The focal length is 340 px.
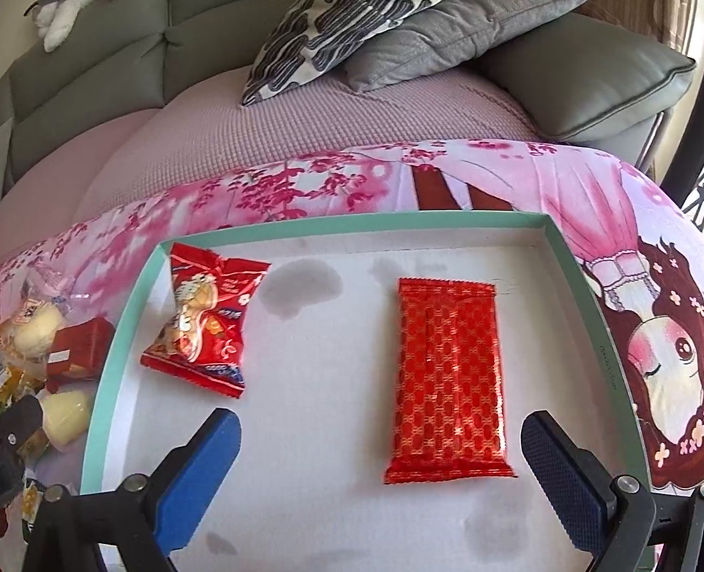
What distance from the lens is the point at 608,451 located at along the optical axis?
4.83 inches

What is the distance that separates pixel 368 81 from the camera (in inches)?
15.45

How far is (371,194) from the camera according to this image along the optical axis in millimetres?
271

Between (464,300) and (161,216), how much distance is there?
29.1cm

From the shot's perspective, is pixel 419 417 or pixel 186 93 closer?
pixel 419 417

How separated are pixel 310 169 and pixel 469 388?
0.239m

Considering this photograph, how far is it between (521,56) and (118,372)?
1.906 feet

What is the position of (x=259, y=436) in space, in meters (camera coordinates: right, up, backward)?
(-0.050, -0.078, -0.160)

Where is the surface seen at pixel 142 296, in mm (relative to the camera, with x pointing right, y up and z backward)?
(-150, -4, -207)

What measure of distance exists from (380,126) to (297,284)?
235 mm

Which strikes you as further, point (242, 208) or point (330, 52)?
point (330, 52)

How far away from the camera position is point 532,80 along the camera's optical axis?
35.5cm

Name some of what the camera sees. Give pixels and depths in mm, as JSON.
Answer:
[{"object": "flat red patterned packet", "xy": [449, 378], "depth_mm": 157}, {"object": "puffy red snack bag", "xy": [202, 318], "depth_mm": 171}]

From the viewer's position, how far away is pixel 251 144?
36.8 centimetres

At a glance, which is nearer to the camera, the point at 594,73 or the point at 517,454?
the point at 517,454

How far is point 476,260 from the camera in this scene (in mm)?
216

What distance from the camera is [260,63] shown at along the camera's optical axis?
0.410m

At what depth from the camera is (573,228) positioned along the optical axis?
231 millimetres
